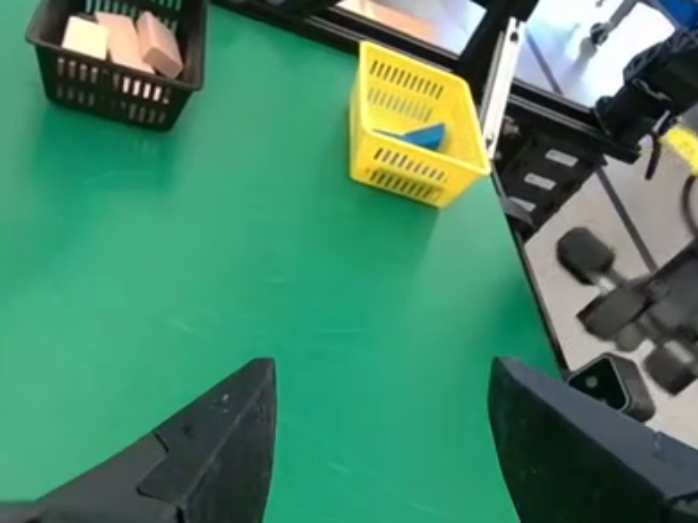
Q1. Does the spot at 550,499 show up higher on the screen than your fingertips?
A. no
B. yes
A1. A

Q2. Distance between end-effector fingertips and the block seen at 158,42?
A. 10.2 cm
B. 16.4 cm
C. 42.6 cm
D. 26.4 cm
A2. C

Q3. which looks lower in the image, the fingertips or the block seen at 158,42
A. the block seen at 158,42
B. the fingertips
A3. B

